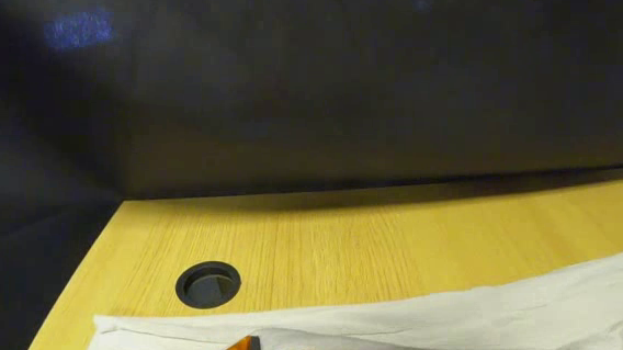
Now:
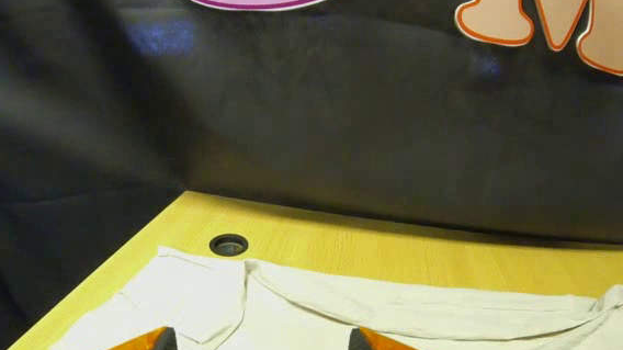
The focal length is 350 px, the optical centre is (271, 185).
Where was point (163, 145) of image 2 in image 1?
[76, 146]
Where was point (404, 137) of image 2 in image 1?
[451, 59]
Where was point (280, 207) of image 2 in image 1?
[268, 197]
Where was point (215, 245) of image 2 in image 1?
[186, 288]
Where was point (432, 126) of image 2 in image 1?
[489, 38]
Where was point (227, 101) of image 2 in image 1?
[147, 46]
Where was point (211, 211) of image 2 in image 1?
[165, 227]
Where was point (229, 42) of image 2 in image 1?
out of view
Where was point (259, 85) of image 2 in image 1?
[197, 4]
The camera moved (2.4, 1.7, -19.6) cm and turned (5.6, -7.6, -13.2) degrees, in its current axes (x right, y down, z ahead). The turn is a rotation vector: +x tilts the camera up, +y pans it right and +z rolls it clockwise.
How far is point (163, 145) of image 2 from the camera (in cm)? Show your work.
Match in image 1: (76, 146)
Lens distortion: too large to triangulate
Depth by eye ~ 52.7 cm
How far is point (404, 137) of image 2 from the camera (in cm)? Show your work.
Match in image 1: (451, 59)
Lens distortion: too large to triangulate
Depth by eye ~ 41.6 cm
